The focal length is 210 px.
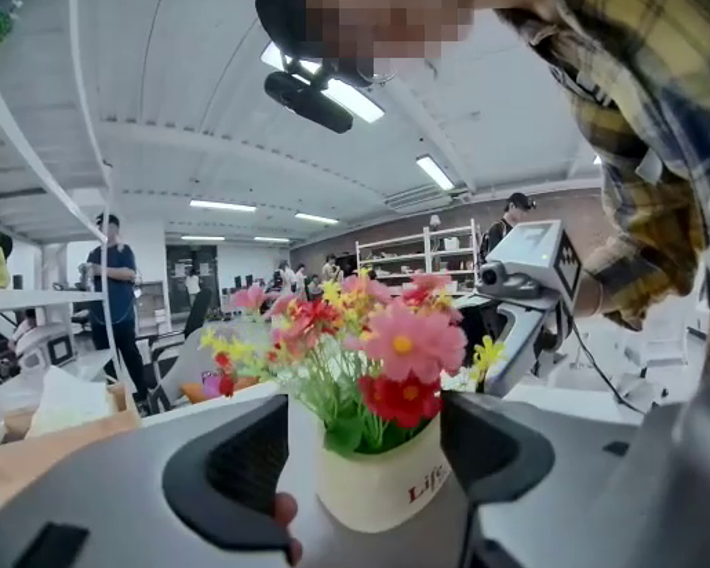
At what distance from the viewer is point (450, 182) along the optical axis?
3269 millimetres

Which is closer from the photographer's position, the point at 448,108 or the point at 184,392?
the point at 184,392

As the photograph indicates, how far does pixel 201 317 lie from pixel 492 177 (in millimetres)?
5216

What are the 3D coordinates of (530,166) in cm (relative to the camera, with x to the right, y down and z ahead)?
(327.2, -228.1, 297.4)

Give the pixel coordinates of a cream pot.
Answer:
[378, 473]

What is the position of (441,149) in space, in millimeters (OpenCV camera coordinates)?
(1230, -1950, 2612)

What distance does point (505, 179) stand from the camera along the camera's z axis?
3.678 m

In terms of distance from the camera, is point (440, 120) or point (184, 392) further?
point (440, 120)

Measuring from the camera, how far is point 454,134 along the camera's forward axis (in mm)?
2489

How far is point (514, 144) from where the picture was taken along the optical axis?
2.459 meters

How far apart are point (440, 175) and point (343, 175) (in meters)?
1.765

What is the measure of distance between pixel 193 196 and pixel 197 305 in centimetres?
356.0

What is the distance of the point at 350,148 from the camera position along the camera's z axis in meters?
2.901

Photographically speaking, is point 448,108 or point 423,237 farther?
point 423,237

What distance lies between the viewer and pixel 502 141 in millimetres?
2459

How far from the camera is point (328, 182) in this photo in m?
3.742

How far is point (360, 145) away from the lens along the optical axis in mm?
2846

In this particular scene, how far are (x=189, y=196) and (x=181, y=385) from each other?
448.0cm
